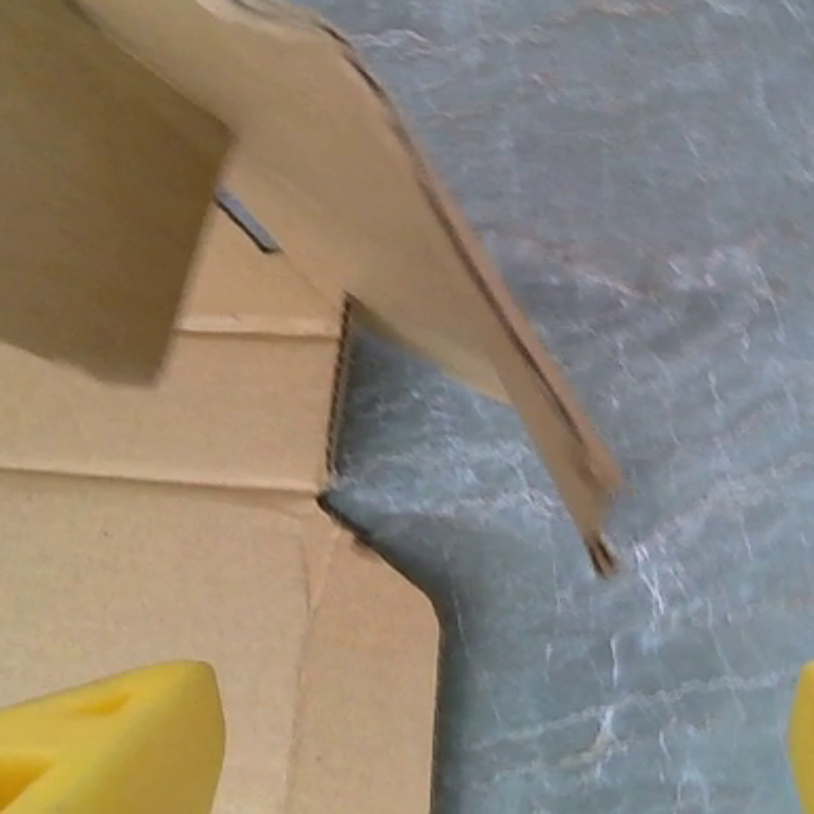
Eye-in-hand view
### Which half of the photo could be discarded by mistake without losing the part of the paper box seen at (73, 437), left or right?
Right

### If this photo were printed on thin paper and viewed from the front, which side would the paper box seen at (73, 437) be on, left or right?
Left

